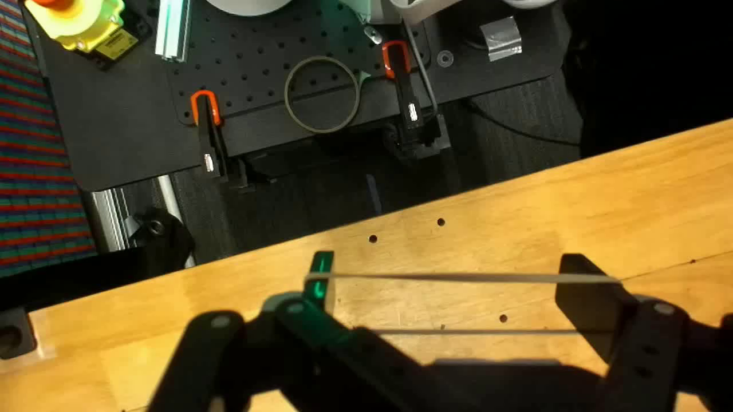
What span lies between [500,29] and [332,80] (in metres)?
0.192

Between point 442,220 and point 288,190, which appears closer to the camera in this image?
point 442,220

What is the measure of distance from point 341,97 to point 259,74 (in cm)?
9.6

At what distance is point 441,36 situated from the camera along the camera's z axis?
46.4cm

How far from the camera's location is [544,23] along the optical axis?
461 millimetres

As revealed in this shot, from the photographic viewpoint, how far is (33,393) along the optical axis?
502mm

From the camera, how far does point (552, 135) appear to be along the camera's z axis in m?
1.345

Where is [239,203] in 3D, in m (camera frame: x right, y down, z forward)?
(-0.424, -0.015, 1.383)

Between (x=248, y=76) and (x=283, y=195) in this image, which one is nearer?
(x=248, y=76)

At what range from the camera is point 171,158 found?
49.0cm

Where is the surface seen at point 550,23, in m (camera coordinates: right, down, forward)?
(0.200, -0.204, 0.461)

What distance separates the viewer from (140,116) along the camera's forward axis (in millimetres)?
487

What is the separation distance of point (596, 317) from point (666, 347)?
41mm

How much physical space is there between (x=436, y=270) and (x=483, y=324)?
8.2 centimetres

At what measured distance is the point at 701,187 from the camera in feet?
1.512

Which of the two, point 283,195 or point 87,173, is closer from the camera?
point 87,173

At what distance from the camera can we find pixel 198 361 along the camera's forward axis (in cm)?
9.0
